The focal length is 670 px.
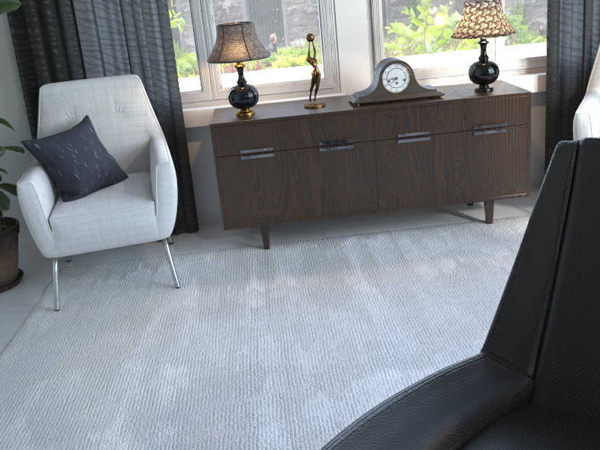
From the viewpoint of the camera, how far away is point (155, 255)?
3119mm

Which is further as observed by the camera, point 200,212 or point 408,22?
point 200,212

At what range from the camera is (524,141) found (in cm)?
292

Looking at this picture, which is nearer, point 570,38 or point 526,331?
point 526,331

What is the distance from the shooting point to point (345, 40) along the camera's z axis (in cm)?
320

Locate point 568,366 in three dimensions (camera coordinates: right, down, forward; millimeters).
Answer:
(500, 263, 1247)

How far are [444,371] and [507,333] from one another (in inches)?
5.9

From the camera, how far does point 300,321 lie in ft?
7.79

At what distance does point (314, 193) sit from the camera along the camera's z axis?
116 inches

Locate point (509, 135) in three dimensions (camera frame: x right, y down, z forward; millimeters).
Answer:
(926, -395, 2902)

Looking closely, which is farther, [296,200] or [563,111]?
[563,111]

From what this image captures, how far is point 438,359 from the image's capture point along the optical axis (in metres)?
2.06

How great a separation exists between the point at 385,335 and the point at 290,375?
1.21 ft

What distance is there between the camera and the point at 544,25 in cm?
325

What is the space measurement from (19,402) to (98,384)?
9.1 inches

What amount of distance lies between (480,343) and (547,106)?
1609 mm

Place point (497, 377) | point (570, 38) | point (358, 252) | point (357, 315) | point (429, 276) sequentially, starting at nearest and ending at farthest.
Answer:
point (497, 377) → point (357, 315) → point (429, 276) → point (358, 252) → point (570, 38)

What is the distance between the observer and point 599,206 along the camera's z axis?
1219 millimetres

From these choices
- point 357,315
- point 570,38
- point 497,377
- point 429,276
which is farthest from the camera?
point 570,38

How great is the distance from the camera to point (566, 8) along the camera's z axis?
308 cm

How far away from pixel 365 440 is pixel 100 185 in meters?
1.97

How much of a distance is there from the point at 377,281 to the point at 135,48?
151 centimetres

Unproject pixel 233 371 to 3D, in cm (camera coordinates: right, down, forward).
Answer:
(-21, 46, 212)
